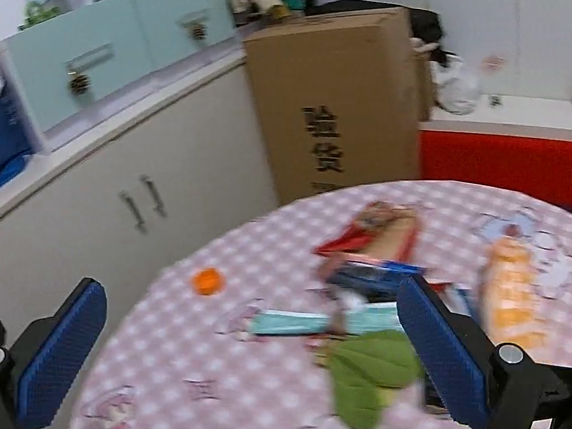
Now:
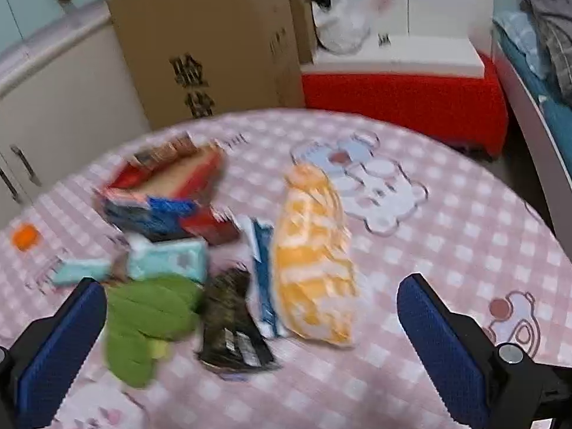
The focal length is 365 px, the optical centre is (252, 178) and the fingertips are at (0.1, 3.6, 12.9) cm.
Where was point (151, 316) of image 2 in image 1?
[387, 368]
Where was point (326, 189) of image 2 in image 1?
[526, 262]
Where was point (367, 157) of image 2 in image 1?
[532, 231]
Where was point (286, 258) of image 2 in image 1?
[501, 319]
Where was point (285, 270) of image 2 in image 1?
[501, 328]
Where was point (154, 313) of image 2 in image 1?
[389, 366]
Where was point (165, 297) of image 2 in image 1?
[397, 351]
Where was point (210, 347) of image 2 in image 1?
[430, 394]
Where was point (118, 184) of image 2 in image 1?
[340, 243]
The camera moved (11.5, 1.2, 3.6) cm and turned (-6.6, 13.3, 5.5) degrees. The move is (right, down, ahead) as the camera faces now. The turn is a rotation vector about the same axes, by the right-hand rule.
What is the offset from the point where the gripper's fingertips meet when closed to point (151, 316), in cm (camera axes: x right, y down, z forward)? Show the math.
Same point in image 1: (387, 368)
Lens distortion: too large to triangulate
Estimated depth ~ 21.6 cm
Right of the camera ~ -6.5 cm
Down from the camera ~ 8.8 cm
From the fingertips = (right, down, depth) - fingertips = (-6.5, 8.8, 21.6) - (0.1, 3.6, 12.9) = (-6.6, 5.2, 8.7) cm
Would the fingertips close on that exact spot? no
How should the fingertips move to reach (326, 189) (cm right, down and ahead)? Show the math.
Same point in image 1: (526, 262)
Lens distortion: too large to triangulate
Estimated depth ~ 23.6 cm
Right of the camera = (x - centre x) * depth / focal length = (326 - 252) * 23.6 / 365 = 4.8 cm
Down from the camera = (y - centre y) * depth / focal length = (189 - 178) * 23.6 / 365 = 0.7 cm
From the fingertips = (right, down, depth) - fingertips = (4.8, 0.7, 23.6) - (0.1, 3.6, 12.9) = (4.7, -2.9, 10.7) cm
Would the fingertips close on that exact spot? no
